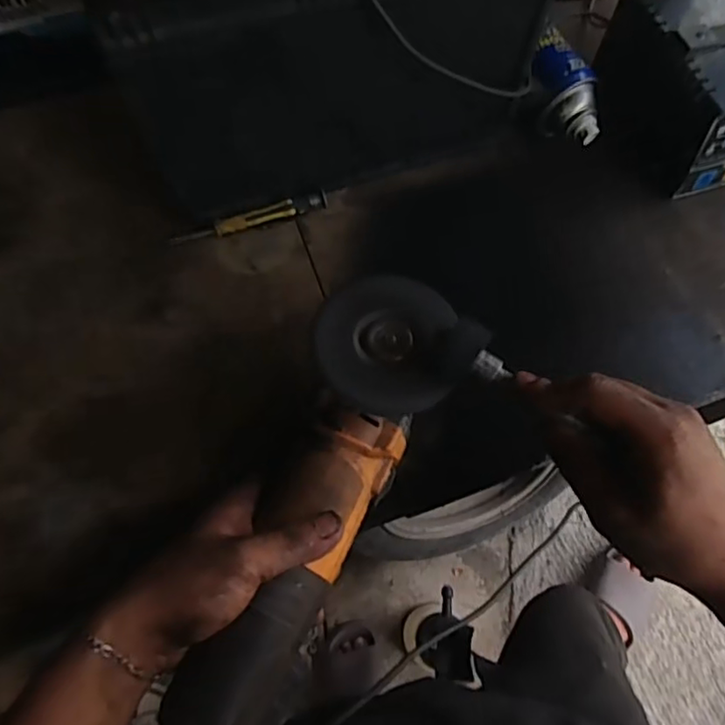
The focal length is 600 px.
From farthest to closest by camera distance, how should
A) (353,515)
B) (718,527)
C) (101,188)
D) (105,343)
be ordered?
(101,188)
(105,343)
(353,515)
(718,527)

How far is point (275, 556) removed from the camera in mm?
327

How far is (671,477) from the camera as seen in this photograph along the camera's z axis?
11.57 inches

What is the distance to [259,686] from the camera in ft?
1.083

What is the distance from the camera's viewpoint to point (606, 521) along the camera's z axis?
0.316 m

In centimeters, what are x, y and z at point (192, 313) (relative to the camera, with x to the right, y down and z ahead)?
(-13.6, -4.0, 48.4)

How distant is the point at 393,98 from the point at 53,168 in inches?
12.02

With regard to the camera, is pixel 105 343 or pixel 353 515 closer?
pixel 353 515

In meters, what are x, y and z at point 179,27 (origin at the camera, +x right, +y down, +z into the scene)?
(-0.106, -0.195, 0.344)

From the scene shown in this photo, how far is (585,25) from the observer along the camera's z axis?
0.610 meters

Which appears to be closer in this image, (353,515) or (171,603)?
(171,603)

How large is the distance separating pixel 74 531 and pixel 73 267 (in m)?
0.212

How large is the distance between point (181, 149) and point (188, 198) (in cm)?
4.4

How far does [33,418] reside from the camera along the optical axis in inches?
17.72

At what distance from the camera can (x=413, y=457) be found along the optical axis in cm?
45.5

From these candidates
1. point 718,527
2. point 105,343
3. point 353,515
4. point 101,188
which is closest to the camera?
point 718,527

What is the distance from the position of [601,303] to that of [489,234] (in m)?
0.109

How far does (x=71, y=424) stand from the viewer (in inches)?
17.47

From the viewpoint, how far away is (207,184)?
1.537 feet

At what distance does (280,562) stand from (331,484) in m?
0.059

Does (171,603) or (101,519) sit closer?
(171,603)

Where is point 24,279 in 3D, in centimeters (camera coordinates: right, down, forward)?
(-27.6, -6.9, 49.2)

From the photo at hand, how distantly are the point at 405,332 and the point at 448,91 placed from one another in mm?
216
